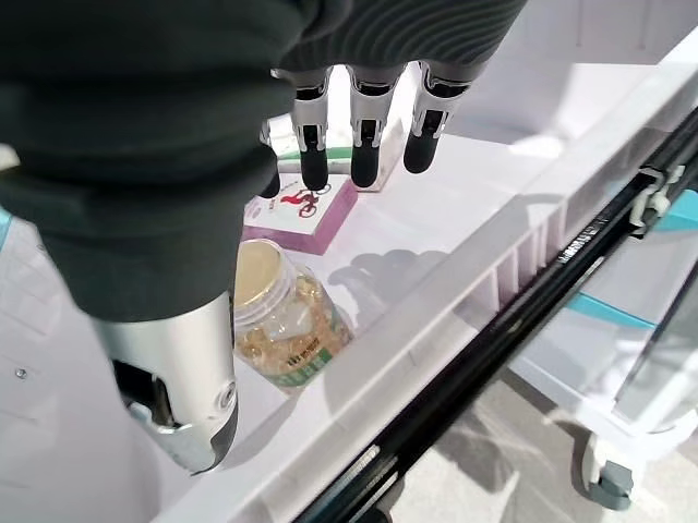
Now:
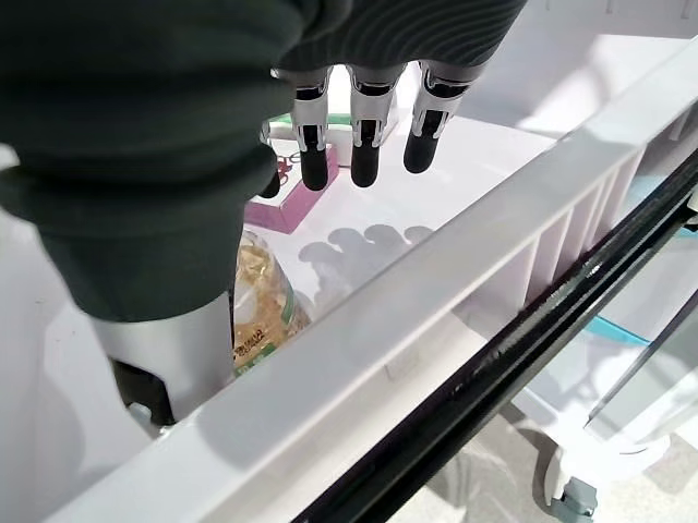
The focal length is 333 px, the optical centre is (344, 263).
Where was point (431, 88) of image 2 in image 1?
on the gripper
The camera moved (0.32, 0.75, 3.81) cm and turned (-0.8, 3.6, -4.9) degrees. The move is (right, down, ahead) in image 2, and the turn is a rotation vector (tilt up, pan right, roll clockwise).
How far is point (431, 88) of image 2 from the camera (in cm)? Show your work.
Same point in image 1: it moves with the camera, so can't triangulate
Depth ~ 12.9 cm
